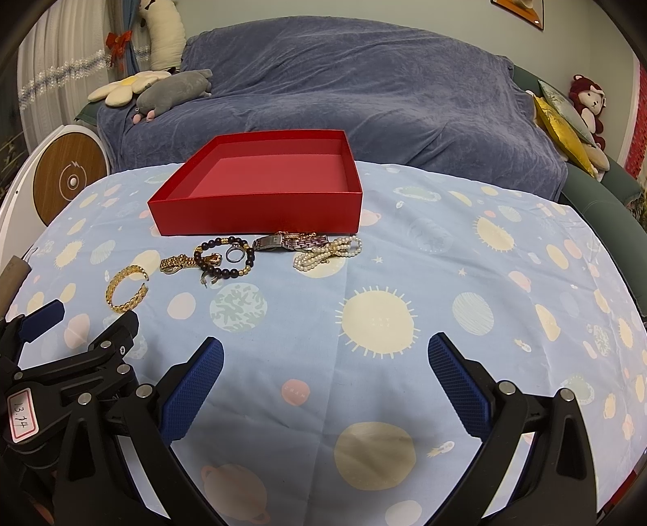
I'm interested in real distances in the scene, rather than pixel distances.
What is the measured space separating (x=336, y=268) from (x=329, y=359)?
93 mm

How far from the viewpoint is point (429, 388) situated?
0.513ft

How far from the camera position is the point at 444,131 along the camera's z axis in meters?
0.742

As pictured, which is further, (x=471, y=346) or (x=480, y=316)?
(x=480, y=316)

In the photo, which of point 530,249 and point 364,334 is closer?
point 364,334

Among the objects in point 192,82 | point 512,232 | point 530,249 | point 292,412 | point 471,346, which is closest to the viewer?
point 292,412

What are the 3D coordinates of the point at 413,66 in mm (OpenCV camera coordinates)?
(450, -988, 911)

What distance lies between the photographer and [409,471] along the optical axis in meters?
0.113

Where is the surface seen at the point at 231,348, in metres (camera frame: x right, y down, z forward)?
(-0.071, 0.066, 0.176)

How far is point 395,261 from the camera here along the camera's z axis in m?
0.248

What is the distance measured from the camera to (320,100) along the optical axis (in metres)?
0.806

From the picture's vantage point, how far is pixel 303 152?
432 mm

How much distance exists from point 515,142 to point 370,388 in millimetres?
1131

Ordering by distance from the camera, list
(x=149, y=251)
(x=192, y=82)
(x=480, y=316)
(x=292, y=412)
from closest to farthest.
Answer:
1. (x=292, y=412)
2. (x=480, y=316)
3. (x=149, y=251)
4. (x=192, y=82)

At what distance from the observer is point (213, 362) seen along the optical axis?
0.096m

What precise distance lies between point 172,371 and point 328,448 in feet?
0.368

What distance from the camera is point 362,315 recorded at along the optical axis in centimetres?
20.3

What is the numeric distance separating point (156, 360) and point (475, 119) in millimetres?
1238

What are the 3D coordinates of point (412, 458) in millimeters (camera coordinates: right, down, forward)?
(59, 128, 120)

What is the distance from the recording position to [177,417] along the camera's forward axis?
0.198 ft

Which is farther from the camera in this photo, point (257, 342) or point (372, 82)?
point (372, 82)

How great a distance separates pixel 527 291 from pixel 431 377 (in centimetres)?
17.1

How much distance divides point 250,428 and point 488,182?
102.7 cm
